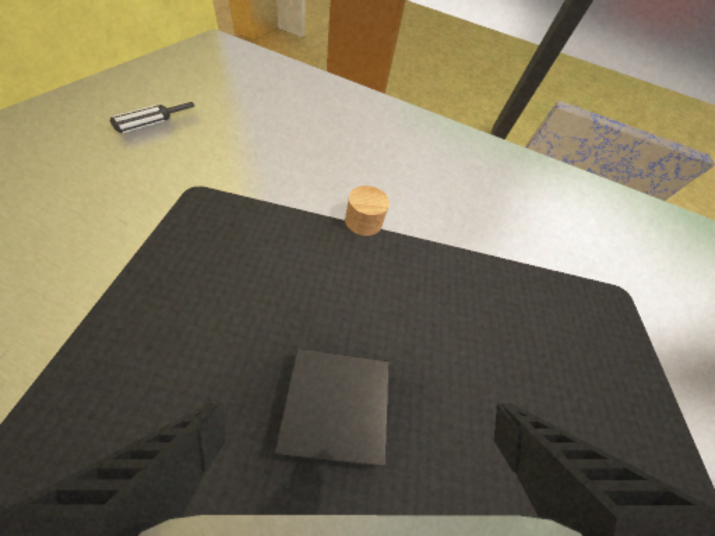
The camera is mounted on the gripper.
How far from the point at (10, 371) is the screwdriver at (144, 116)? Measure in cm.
30.4 centimeters

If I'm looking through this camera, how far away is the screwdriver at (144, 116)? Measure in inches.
13.8 inches

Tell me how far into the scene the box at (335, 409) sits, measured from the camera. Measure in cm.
20.0 centimeters

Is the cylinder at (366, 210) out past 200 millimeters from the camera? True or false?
true

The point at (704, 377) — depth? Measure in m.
0.286 meters

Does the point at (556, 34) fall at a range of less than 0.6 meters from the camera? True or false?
false

